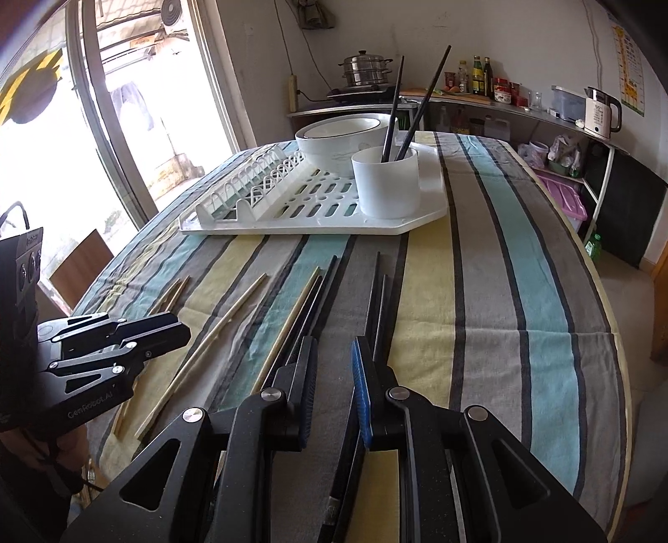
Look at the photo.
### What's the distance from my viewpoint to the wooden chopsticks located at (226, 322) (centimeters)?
20.6 centimeters.

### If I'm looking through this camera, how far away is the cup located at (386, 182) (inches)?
Looks like 8.8 inches.

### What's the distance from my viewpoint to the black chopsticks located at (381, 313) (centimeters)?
Approximately 18.7 centimeters.

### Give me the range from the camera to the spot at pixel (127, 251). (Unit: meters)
The spot at pixel (127, 251) sits about 0.376 meters away.

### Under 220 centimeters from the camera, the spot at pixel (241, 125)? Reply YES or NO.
YES

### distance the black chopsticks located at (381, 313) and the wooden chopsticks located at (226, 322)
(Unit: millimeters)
Approximately 130 millimeters.

